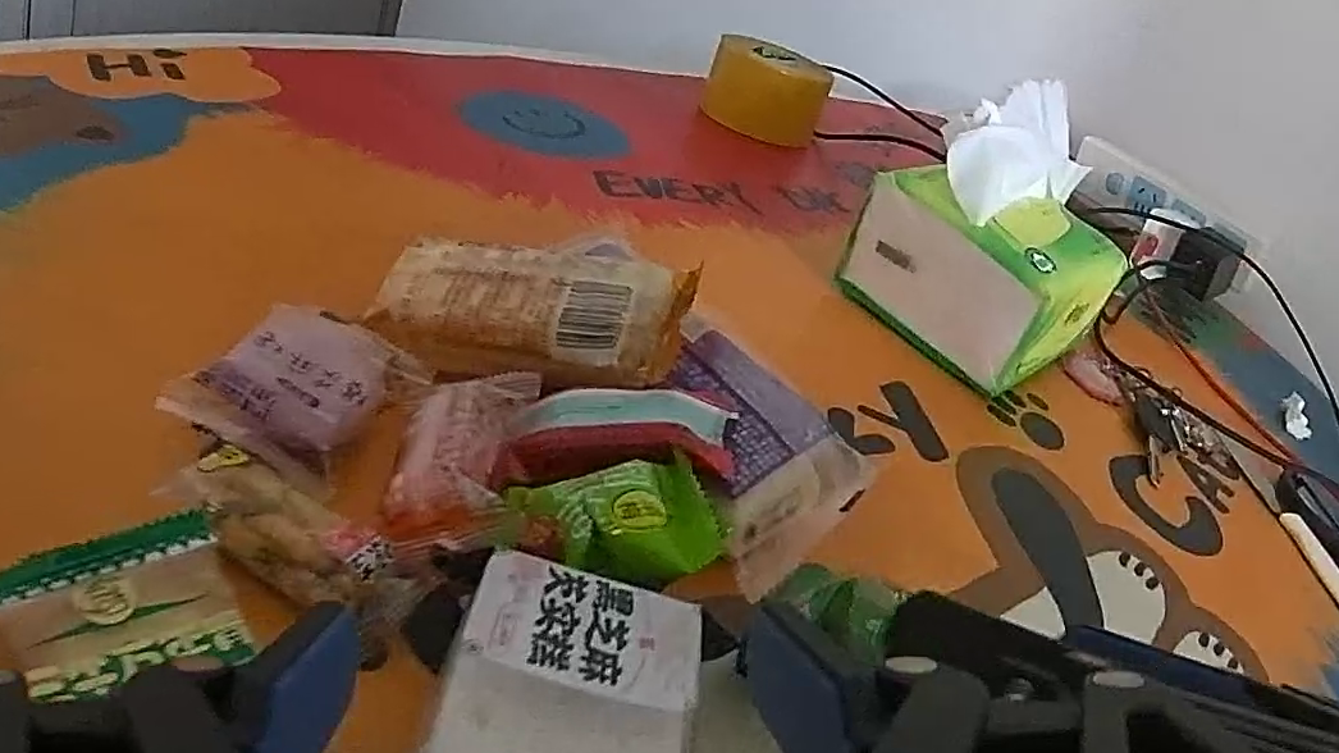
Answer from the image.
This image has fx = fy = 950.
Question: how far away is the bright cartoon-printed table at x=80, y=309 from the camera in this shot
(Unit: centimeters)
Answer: Somewhere near 27 cm.

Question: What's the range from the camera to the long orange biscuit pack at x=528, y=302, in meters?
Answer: Estimated at 0.27 m.

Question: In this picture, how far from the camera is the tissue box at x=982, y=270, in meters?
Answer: I'd say 0.36 m.

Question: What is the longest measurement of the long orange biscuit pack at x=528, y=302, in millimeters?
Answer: About 90 mm, I think.

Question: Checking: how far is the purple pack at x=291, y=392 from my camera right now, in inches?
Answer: About 9 in from the camera.

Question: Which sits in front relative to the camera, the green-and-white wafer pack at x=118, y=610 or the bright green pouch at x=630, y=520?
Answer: Going with the green-and-white wafer pack.

